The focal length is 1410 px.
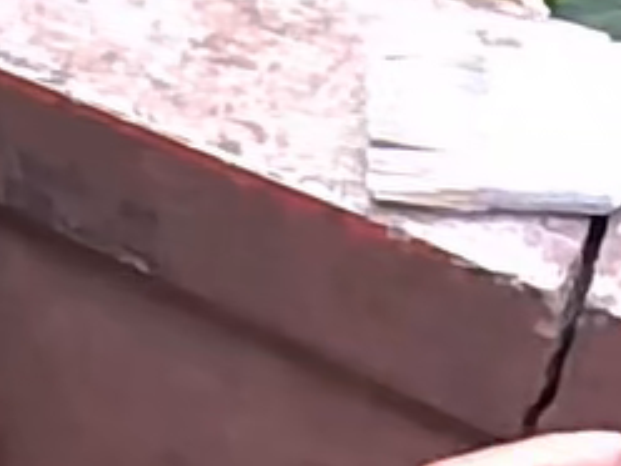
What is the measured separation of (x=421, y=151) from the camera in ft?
1.589

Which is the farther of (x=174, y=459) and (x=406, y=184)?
(x=174, y=459)

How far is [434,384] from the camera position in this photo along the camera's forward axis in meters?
0.509

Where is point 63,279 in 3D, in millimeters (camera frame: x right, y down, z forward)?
(-109, 21, 624)

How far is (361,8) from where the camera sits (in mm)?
570

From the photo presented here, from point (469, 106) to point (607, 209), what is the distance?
60 millimetres

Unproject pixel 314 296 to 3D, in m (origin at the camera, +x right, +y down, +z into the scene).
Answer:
(0.001, 0.023, 0.514)

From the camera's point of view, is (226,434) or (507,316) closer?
(507,316)

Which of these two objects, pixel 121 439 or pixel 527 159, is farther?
pixel 121 439

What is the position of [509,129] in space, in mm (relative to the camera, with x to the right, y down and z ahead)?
(68, -36, 493)

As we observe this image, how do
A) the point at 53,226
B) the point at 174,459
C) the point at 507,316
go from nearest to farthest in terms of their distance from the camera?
the point at 507,316 → the point at 53,226 → the point at 174,459

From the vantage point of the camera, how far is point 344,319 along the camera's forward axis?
51.3cm

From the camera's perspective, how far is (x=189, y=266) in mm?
557

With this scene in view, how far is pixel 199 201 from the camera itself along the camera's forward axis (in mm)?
526

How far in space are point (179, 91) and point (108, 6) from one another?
0.065 meters

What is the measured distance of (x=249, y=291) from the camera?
21.25 inches

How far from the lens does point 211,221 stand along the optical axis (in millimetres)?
529

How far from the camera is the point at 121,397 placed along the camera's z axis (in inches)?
25.66

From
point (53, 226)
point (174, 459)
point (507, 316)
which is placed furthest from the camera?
point (174, 459)

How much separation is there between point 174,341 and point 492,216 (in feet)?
0.587

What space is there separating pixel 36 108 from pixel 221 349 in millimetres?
127

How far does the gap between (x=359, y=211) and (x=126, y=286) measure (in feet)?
0.482

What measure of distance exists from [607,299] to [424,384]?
85 millimetres
